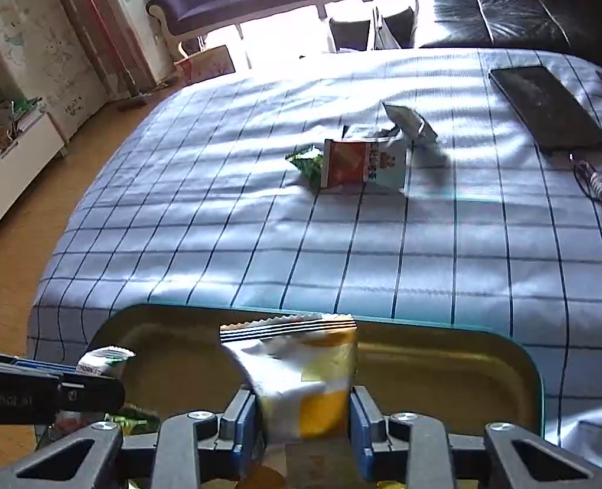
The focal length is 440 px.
<question>What is the depth value of the point at (280, 361), in cm? Tell me briefly.</question>
<answer>14.3 centimeters or so.</answer>
<question>What is the depth value of the point at (443, 93), in cm? Tell me briefly.</question>
<answer>47.4 centimeters or so.</answer>
<question>What is the depth value of the point at (195, 87), in cm? Tell me briefly.</question>
<answer>67.0 centimeters or so.</answer>
<question>What is the depth value of the point at (433, 204), in cm? Tell me briefly.</question>
<answer>36.2 centimeters or so.</answer>
<question>What is the depth value of the point at (207, 211), in cm? Tell me briefly.</question>
<answer>43.6 centimeters or so.</answer>
<question>What is the depth value of the point at (286, 326), in cm? Tell me briefly.</question>
<answer>15.4 centimeters or so.</answer>
